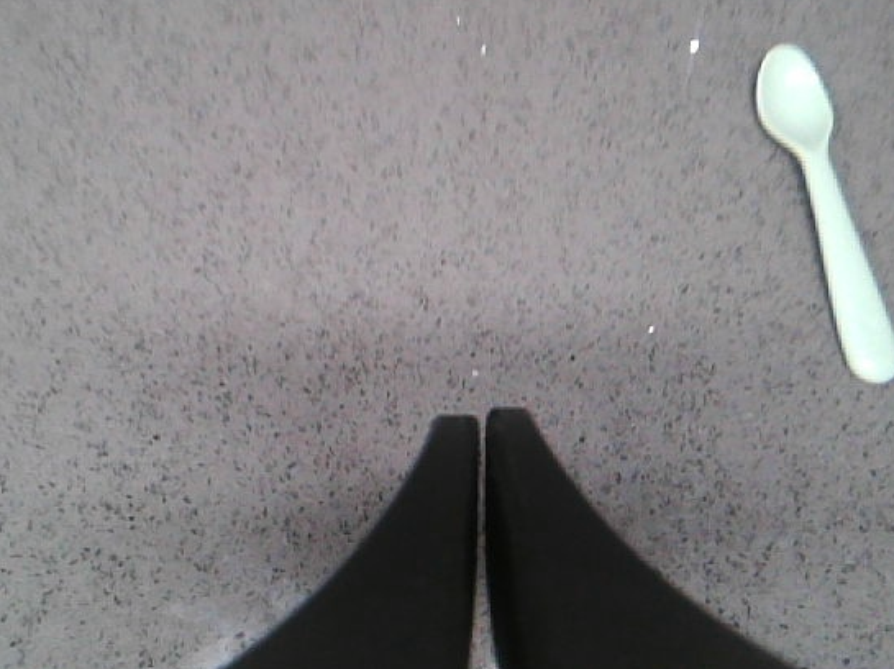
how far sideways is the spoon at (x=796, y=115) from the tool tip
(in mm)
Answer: From here, 149 millimeters right.
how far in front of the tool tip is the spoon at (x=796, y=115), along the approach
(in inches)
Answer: About 10.5 inches, forward only.
